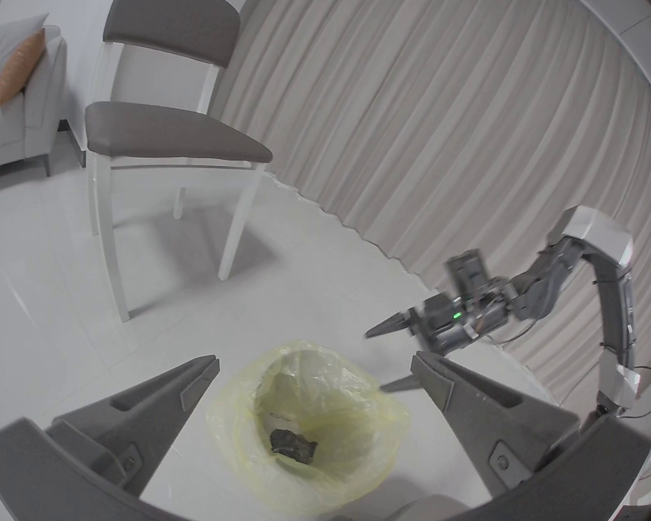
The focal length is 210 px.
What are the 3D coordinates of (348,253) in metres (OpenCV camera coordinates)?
(0.136, -0.042, 1.252)

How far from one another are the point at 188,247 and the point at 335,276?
65.1cm

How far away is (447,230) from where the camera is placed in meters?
1.251

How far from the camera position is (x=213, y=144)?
1.045 feet

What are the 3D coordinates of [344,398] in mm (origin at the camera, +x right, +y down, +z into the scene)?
(38, 257, 355)

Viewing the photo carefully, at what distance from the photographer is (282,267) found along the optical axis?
2.833 ft

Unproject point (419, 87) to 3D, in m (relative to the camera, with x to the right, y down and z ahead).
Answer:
(0.626, -1.099, 1.057)

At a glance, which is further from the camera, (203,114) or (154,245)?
(154,245)

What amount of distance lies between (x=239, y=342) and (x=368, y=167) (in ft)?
4.246

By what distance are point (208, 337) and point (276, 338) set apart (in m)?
0.200

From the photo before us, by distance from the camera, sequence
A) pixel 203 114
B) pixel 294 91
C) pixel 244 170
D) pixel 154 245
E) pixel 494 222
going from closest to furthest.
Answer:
1. pixel 244 170
2. pixel 203 114
3. pixel 154 245
4. pixel 494 222
5. pixel 294 91

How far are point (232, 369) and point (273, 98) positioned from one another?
5.889 ft

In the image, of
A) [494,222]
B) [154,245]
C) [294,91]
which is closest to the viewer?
[154,245]

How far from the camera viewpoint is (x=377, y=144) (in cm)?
130.4

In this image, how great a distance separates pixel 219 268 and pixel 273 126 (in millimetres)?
1319

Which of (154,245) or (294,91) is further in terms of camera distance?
(294,91)

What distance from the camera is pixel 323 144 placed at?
1.372m

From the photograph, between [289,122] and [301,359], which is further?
[289,122]

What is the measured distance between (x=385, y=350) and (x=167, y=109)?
3.553 feet

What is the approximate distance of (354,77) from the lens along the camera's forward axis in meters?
1.162

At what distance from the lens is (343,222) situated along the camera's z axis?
1524 mm

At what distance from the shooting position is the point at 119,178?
22.3 cm

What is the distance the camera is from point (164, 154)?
0.241 metres
